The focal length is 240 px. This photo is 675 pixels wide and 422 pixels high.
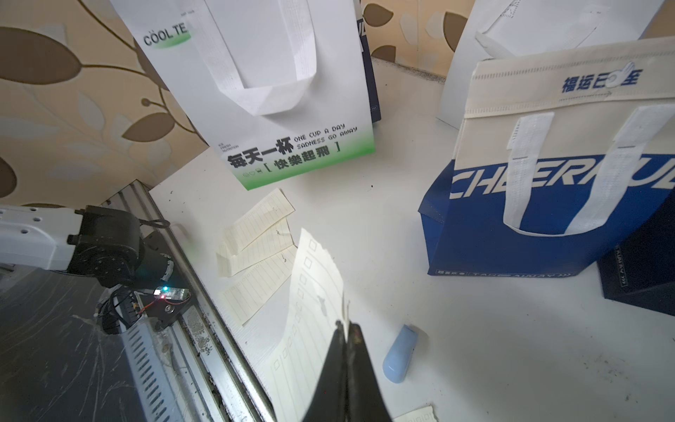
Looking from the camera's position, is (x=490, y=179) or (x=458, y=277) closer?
(x=490, y=179)

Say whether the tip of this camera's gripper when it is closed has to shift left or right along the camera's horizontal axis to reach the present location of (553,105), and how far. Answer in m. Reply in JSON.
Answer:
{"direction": "right", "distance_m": 0.161}

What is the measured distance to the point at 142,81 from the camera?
1.748 ft

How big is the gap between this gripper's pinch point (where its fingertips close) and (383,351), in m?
0.262

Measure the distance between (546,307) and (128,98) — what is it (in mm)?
854

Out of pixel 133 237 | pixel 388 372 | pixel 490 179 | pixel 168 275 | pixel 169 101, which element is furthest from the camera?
pixel 169 101

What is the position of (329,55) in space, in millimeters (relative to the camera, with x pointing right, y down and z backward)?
(-15, -152, -254)

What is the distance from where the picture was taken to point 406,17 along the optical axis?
1.883 feet

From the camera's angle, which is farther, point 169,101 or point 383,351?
point 169,101

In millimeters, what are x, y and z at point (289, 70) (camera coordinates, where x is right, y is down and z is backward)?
(-56, -132, -246)

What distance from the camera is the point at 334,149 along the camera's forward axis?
330mm

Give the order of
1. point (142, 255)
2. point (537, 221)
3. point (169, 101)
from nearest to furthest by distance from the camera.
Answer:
point (537, 221)
point (142, 255)
point (169, 101)

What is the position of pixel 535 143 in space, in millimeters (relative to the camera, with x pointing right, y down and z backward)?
(164, -50, -202)

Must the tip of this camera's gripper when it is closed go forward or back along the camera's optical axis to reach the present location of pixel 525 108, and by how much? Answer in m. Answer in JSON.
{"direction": "forward", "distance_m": 0.087}

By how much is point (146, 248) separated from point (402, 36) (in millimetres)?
711

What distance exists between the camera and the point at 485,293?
0.330 m

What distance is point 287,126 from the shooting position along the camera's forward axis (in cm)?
29.5

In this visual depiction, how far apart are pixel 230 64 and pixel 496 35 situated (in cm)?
40.5

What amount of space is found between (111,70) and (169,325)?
499 millimetres

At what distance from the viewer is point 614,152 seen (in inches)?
8.03

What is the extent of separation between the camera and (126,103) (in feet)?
1.747

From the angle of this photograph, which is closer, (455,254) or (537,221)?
(537,221)

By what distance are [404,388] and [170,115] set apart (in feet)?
2.409

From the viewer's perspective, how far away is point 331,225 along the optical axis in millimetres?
435

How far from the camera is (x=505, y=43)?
37.2cm

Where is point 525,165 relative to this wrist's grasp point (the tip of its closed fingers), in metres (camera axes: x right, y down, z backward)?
(0.166, -0.085, -0.121)

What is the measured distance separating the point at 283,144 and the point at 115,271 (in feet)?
1.002
